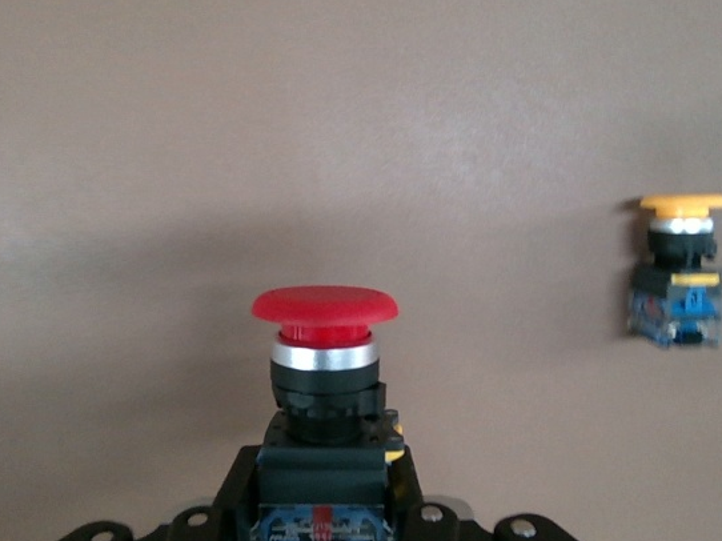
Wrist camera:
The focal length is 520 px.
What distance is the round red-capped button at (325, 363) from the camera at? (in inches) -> 5.0
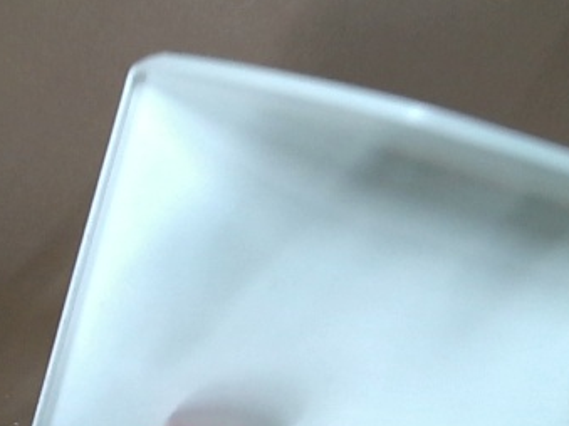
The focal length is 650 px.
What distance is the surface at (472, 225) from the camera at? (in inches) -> 9.1
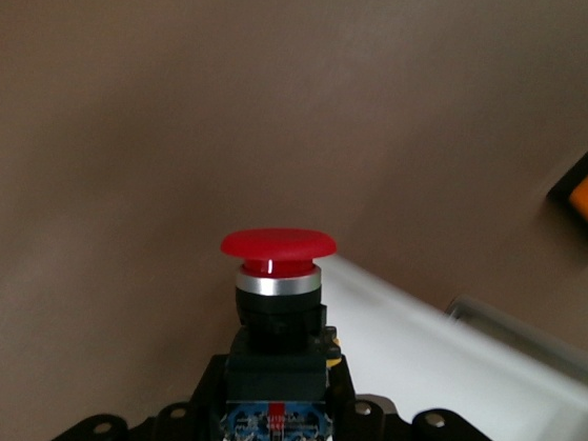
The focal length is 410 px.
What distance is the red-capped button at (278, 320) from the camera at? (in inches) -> 5.2
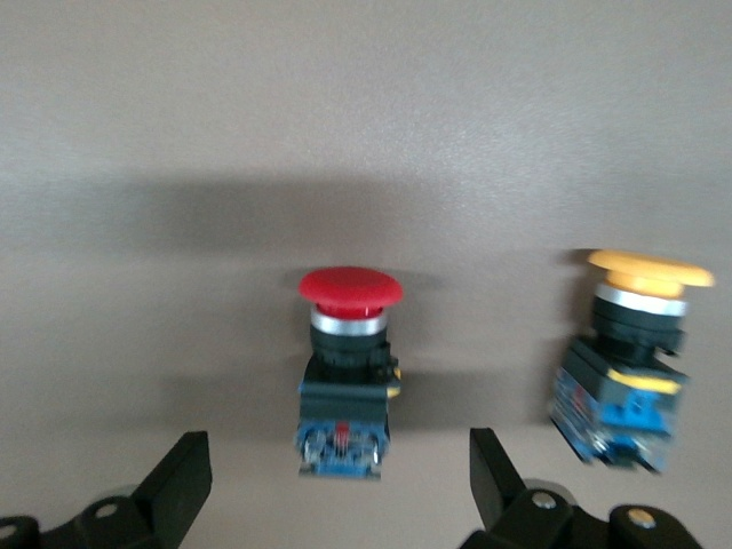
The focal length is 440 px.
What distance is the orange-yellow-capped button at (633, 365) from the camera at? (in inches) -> 6.0
